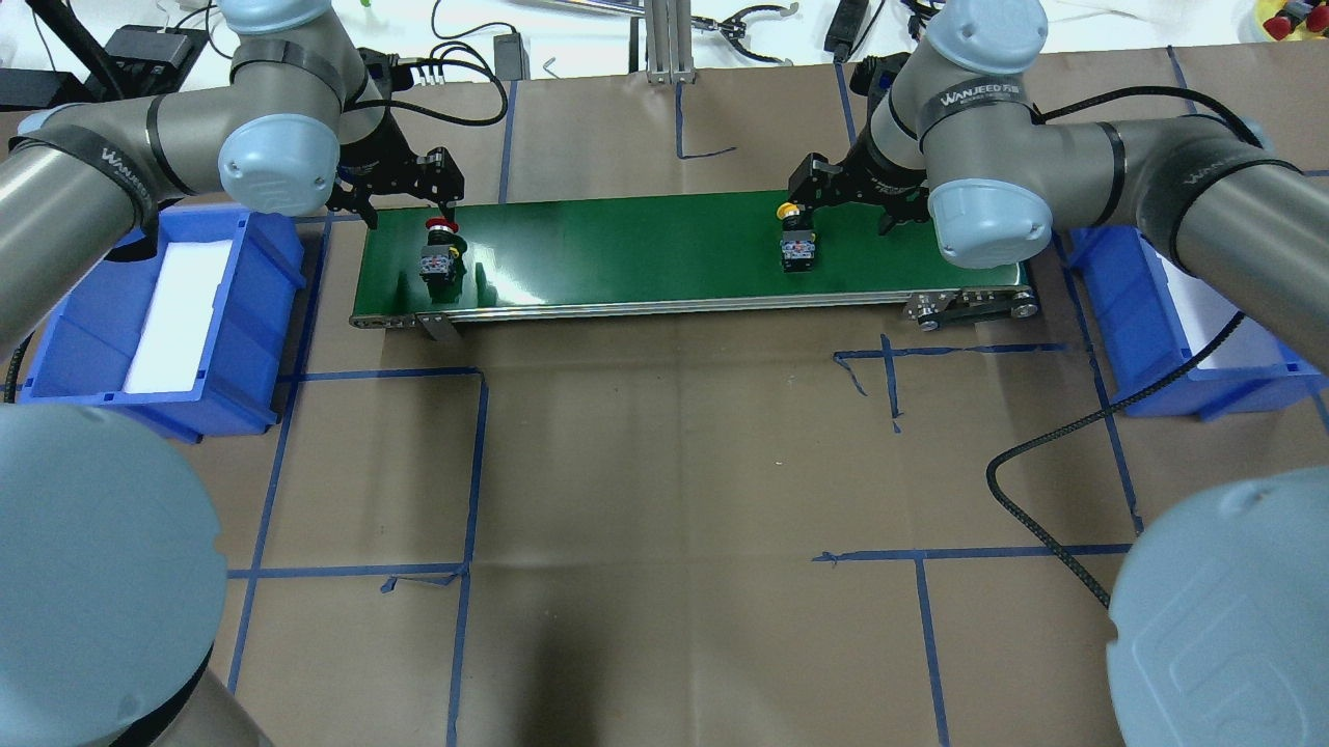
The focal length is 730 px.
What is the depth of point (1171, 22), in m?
1.166
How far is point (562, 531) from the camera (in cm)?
80.4
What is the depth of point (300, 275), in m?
0.944
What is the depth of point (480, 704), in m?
0.741
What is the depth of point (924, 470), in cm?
81.4
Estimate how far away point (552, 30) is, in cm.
123.7
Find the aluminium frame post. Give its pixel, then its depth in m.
(669, 22), 0.972 m
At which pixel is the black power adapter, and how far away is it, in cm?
(847, 19), 120.6 cm
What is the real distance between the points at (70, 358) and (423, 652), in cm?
51.8
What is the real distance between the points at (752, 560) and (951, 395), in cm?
30.7
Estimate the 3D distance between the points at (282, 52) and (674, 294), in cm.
44.9
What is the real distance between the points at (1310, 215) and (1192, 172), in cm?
8.3
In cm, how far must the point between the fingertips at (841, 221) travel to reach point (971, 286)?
17.0
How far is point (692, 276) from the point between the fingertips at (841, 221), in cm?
18.1
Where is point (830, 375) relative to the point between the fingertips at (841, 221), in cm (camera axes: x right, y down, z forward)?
0.0, 17.2, 5.7
